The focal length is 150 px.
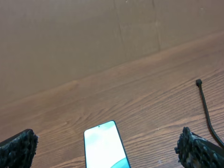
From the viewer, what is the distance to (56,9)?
513 millimetres

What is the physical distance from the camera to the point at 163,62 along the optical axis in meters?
0.547

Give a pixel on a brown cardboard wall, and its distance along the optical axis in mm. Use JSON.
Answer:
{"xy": [99, 42], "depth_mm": 586}

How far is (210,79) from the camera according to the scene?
389 millimetres

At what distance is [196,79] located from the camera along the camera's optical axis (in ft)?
1.333

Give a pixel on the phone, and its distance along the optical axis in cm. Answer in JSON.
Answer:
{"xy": [103, 148], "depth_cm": 28.8}

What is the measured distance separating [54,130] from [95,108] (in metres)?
0.120

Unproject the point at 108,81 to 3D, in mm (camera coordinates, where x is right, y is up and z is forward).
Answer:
(-11, 7, 534)

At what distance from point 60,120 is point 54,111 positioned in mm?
60

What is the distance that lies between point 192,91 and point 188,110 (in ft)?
0.233

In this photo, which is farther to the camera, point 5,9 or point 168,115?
point 5,9

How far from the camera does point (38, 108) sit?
1.675ft

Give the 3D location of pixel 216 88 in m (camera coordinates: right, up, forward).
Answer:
(0.247, -0.011, 0.357)

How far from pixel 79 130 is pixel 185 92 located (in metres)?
0.275

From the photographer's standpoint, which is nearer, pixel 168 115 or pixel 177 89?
pixel 168 115

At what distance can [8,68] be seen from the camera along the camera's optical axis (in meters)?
0.561

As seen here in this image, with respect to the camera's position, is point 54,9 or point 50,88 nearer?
point 54,9

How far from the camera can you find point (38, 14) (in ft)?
1.667

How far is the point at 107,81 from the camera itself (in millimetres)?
541
